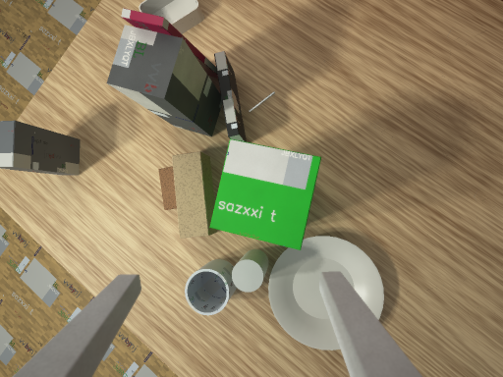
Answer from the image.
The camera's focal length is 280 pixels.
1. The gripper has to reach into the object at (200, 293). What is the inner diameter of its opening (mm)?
51 mm
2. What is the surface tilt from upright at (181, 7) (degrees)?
90°
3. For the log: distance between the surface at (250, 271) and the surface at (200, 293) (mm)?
105 mm
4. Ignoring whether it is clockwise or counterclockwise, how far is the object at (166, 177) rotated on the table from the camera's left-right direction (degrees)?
80°
